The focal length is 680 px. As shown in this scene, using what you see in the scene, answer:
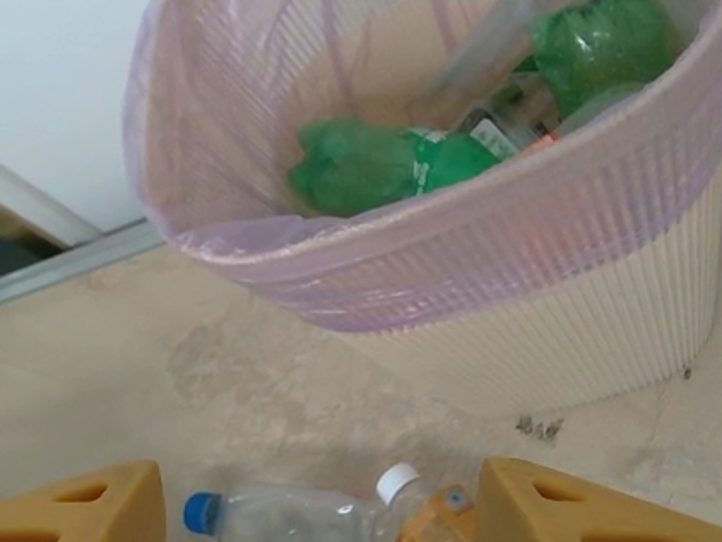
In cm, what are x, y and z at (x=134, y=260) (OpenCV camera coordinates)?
(-25.8, -1.2, 75.0)

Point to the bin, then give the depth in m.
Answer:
(596, 303), 0.316 m

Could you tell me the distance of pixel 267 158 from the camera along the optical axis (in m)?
0.39

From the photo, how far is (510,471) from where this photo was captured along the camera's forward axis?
0.288 ft

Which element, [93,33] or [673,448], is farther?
[93,33]

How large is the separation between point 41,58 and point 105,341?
11.69 inches

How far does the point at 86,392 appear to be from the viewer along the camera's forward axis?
2.261 ft

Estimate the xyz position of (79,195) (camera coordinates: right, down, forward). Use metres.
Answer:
(-0.357, -0.095, 0.829)

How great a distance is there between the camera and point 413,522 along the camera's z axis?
42.5 cm

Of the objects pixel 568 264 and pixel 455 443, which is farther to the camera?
pixel 455 443

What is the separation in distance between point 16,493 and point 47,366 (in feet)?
0.45

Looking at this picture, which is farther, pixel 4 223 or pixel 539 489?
pixel 4 223

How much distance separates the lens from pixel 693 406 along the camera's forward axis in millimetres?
436

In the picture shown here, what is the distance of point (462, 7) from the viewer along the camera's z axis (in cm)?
41.5

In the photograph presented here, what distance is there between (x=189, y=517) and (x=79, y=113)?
438 millimetres

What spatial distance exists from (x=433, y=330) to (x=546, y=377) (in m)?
0.12

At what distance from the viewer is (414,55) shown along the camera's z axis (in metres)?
0.44

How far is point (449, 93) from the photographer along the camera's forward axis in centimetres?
47.0
